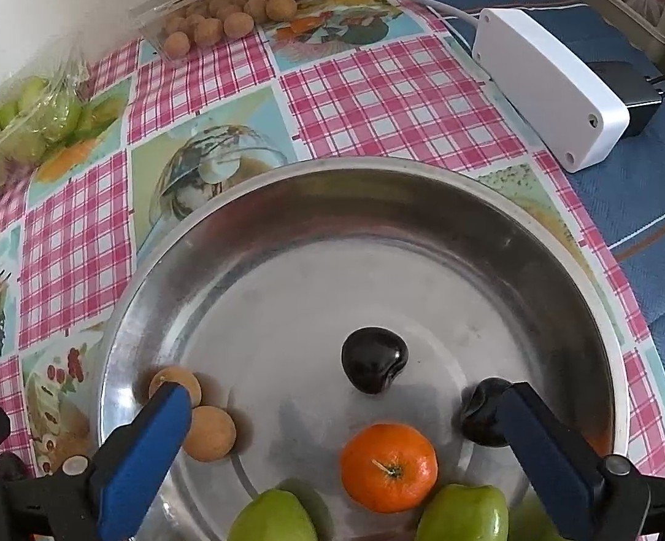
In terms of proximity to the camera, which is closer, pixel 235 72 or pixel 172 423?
pixel 172 423

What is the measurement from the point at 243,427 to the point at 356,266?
0.313ft

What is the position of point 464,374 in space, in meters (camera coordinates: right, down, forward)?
(0.060, 0.047, 0.159)

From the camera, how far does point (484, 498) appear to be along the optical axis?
0.113 metres

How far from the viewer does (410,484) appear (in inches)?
4.73

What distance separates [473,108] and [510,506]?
0.225 metres

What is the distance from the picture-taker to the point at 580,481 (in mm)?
58

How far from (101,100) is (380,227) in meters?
0.314

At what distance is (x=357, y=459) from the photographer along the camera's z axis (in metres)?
0.128

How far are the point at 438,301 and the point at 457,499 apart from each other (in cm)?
9.0

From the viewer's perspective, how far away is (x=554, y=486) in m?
0.066

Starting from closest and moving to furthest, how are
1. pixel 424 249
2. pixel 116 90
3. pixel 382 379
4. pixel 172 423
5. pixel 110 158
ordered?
1. pixel 172 423
2. pixel 382 379
3. pixel 424 249
4. pixel 110 158
5. pixel 116 90

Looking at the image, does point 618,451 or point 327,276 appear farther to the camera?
point 327,276

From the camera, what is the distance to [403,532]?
0.449 feet

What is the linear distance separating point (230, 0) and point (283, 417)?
311mm

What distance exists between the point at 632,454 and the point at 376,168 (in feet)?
0.627

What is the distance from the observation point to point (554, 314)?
0.467ft

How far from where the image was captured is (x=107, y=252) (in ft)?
0.717

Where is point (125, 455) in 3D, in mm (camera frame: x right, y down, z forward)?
(-48, 42, 69)

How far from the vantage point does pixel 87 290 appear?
21.1 centimetres

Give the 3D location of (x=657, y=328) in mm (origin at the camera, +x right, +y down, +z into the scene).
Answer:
(176, 30, 145)

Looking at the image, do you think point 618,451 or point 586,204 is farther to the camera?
point 586,204

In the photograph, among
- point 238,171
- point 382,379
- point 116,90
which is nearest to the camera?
point 382,379
